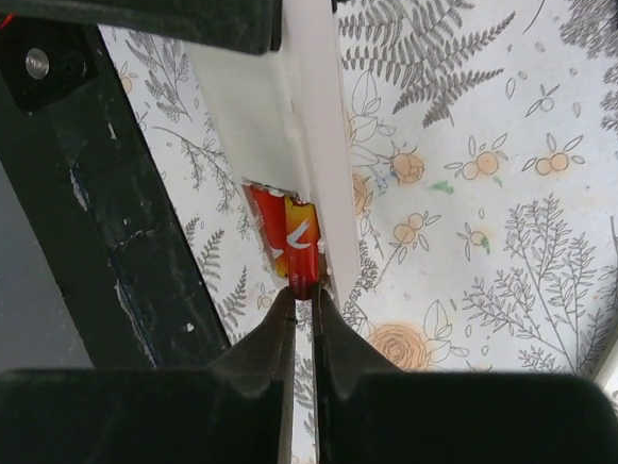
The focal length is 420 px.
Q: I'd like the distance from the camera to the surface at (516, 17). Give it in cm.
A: 22.0 centimeters
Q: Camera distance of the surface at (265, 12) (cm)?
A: 6.7 centimeters
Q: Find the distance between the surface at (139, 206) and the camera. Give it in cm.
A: 29.8 centimeters
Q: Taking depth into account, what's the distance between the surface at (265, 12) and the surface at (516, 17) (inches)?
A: 8.2 inches
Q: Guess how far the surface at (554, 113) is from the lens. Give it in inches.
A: 8.8 inches
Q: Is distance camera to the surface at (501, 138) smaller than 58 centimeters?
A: yes
